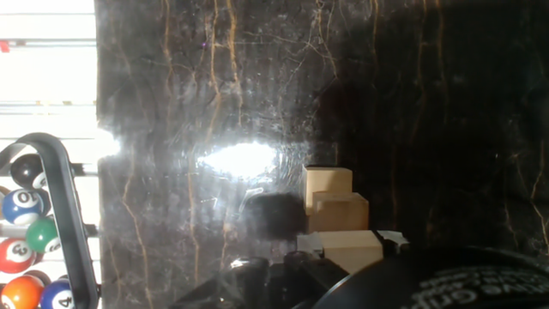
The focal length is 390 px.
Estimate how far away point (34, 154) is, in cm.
26.8
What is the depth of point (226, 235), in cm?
28.2
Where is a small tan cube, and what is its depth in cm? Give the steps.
Location: (340, 209)
Edge pixels: (311, 212), (368, 212)
Size in the image = 368 - 311 = 57 px
Real size ≈ 3.2 cm
Depth = focal length × real size / size in the image = 390 × 3.2 / 57 = 21.9 cm
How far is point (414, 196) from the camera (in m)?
0.28
